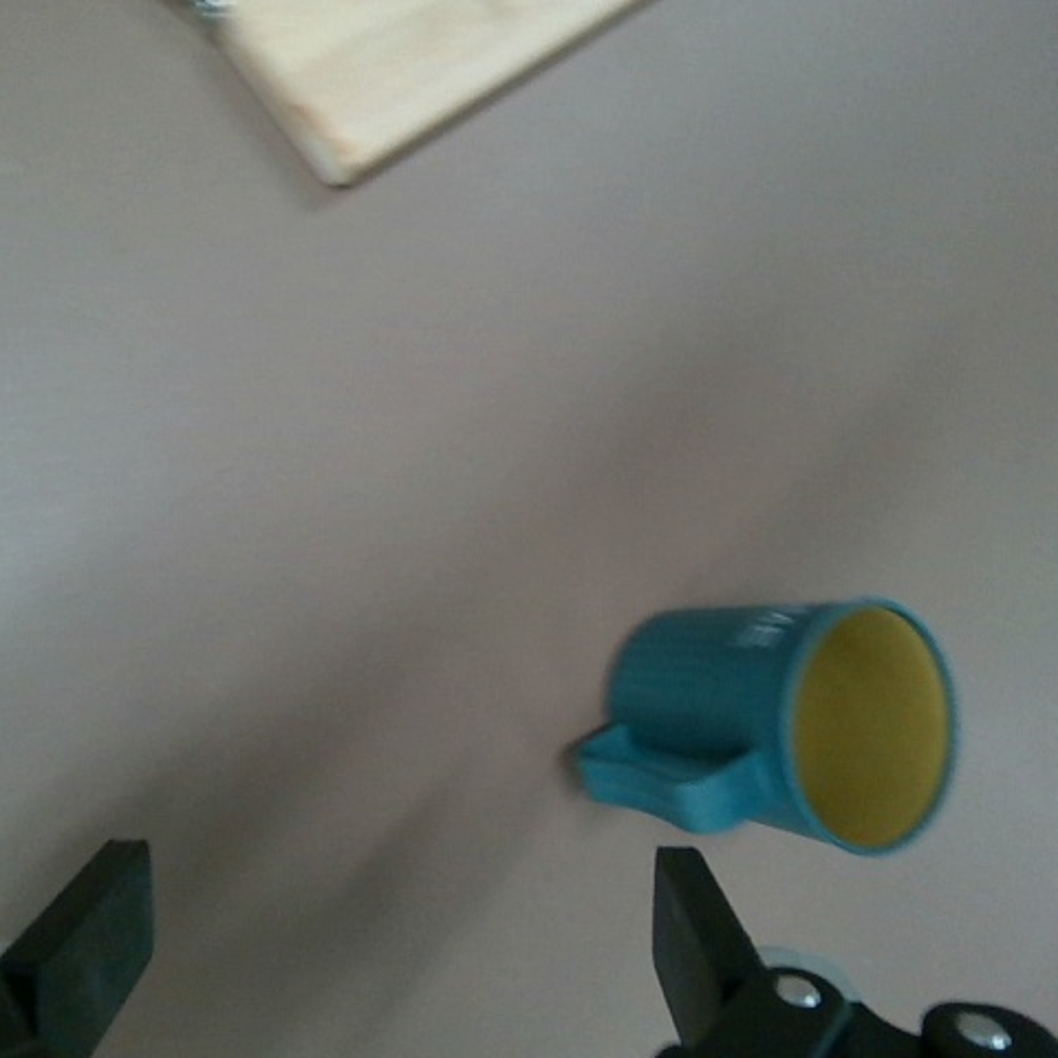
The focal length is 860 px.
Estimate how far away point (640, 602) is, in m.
0.349
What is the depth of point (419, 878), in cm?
29.6
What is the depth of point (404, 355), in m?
0.311
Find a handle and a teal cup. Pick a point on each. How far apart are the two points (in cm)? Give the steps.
Handle: pixel (699, 794), depth: about 26.5 cm
Teal cup: pixel (708, 726), depth: about 28.8 cm
Offset across the image: about 1.9 cm
Depth offset = 28.8 - 26.5 = 2.3 cm
Straight-line distance = sqrt(offset across the image^2 + depth offset^2) = sqrt(1.9^2 + 2.3^2) = 3.0 cm
